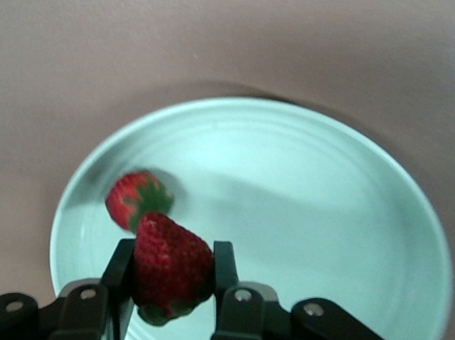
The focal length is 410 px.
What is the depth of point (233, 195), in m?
0.213
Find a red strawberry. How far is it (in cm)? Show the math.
Position in the image: (172, 257)
Endpoints: (172, 318), (175, 223)
Span in the image = sqrt((175 - 172)^2 + (318 - 223)^2) = 95 px
Actual span: about 3.3 cm
Distance = focal length * actual span / span in the image = 410 * 3.3 / 95 = 14.2 cm
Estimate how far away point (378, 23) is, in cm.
18.4
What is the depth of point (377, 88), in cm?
19.2
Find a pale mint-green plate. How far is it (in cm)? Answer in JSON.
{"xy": [324, 218], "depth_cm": 20.9}
